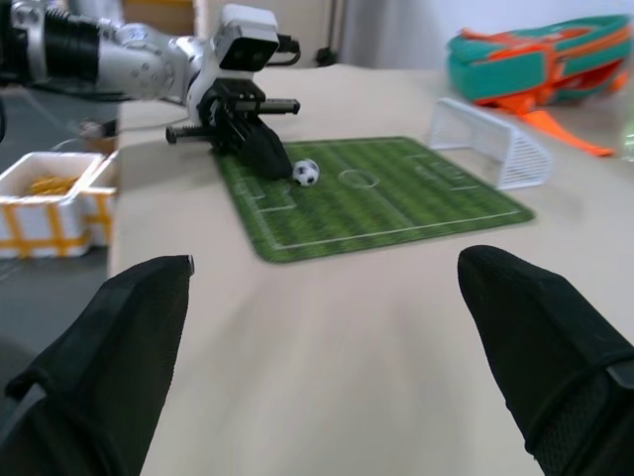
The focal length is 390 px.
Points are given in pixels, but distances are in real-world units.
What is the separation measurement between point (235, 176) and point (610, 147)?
48.1cm

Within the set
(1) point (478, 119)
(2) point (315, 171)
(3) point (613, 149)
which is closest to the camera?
(2) point (315, 171)

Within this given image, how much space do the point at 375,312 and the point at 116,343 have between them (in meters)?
0.159

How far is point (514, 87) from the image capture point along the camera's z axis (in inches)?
23.43

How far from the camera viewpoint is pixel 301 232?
0.266 metres

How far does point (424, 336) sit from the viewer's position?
0.191 metres

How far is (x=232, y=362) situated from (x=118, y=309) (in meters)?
0.114

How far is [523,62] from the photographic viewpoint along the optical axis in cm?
58.0

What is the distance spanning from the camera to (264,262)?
9.32 inches

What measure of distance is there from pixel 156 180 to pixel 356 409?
0.247m

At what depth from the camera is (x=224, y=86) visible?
0.336 meters

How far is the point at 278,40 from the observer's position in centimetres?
33.2

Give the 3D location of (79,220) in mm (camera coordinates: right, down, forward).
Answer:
(-792, -55, 1321)

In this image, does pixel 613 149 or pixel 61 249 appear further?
pixel 61 249

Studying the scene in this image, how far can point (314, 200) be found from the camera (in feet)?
1.005

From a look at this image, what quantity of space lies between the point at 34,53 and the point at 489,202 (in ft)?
1.218

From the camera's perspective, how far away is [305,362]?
174mm

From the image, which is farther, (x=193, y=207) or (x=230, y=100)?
(x=230, y=100)

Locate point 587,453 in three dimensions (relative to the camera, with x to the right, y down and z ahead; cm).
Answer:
(4.4, 3.4, 6.1)

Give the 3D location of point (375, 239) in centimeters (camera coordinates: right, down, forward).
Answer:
(4.3, 0.2, 26.5)

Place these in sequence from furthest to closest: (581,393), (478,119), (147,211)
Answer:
(478,119) > (147,211) > (581,393)

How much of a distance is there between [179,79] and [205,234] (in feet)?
0.604

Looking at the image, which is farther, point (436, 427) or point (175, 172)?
point (175, 172)
